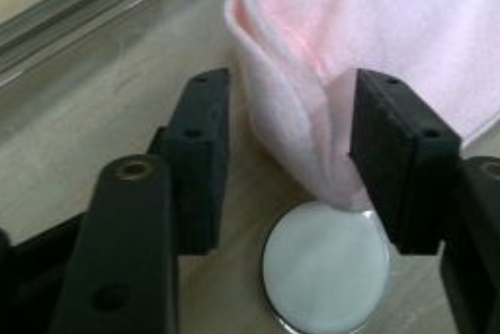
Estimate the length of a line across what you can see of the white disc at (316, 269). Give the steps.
Real size ≈ 3.5 cm
Edges: (265, 257), (384, 287)
Size in the image = √((384 - 265)² + (287 - 257)²) = 123 px
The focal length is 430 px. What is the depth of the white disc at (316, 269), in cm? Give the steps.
Distance from the camera = focal length · real size / size in the image = 430 · 3.5 / 123 = 12.2 cm
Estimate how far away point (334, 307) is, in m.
0.115
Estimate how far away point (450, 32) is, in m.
0.119
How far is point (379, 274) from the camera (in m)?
0.118
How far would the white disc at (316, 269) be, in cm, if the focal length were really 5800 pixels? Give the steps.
Distance from the camera = focal length · real size / size in the image = 5800 · 3.5 / 123 = 165.0 cm
